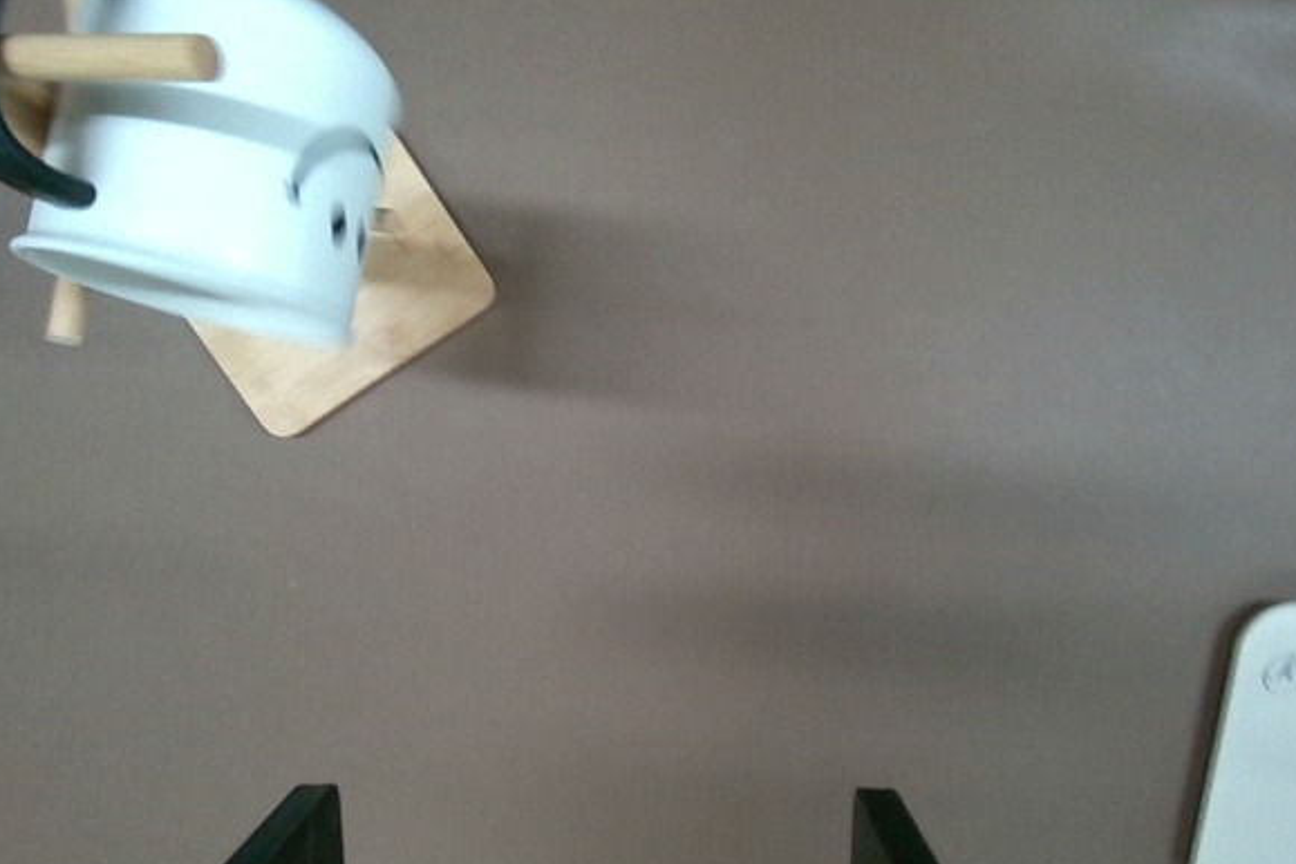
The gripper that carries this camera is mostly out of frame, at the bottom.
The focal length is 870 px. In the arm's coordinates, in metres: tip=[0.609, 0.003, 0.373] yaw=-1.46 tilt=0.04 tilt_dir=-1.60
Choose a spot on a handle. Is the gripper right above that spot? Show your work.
Handle: at (25, 171)
Where the gripper would land: (611, 550)
Error right in the image ≈ -0.135 m
Error up in the image ≈ 0.142 m
Image right, in the arm's axes = (cos(yaw), sin(yaw)) = (cos(-1.46), sin(-1.46)) = (0.111, -0.994)
Image up, in the arm's axes = (-sin(yaw), cos(yaw)) = (0.994, 0.111)
Move = error right × image right + error up × image up = -0.135 × (0.111, -0.994) + 0.142 × (0.994, 0.111) = (0.126, 0.150) m
Goal = tip + move = (0.609, 0.003) + (0.126, 0.150) = (0.735, 0.153) m
Distance to move = √(0.126² + 0.150²) = 0.196 m
Lined up (within 0.02 m)? 0.196 ≥ 0.02, so no
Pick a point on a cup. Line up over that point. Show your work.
Cup: at (200, 200)
Where the gripper would land: (611, 550)
Error right in the image ≈ -0.102 m
Error up in the image ≈ 0.139 m
Image right, in the arm's axes = (cos(yaw), sin(yaw)) = (cos(-1.46), sin(-1.46)) = (0.111, -0.994)
Image up, in the arm's axes = (-sin(yaw), cos(yaw)) = (0.994, 0.111)
Move = error right × image right + error up × image up = -0.102 × (0.111, -0.994) + 0.139 × (0.994, 0.111) = (0.127, 0.117) m
Goal = tip + move = (0.609, 0.003) + (0.127, 0.117) = (0.736, 0.120) m
Distance to move = √(0.127² + 0.117²) = 0.173 m
Lined up before the move (within 0.02 m)? 0.173 ≥ 0.02, so no
